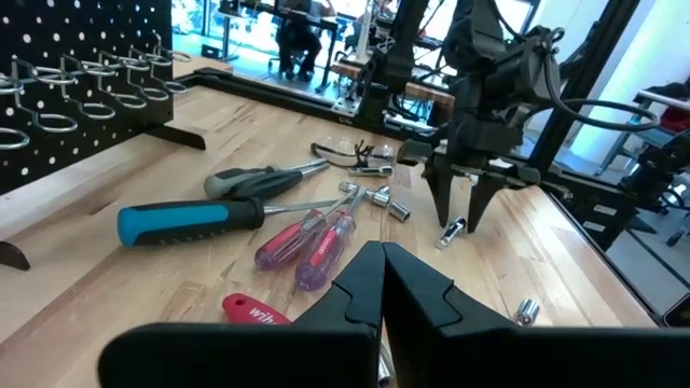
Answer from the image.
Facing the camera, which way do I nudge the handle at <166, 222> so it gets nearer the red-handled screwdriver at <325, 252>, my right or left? left
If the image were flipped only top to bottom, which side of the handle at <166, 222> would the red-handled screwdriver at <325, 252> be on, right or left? right
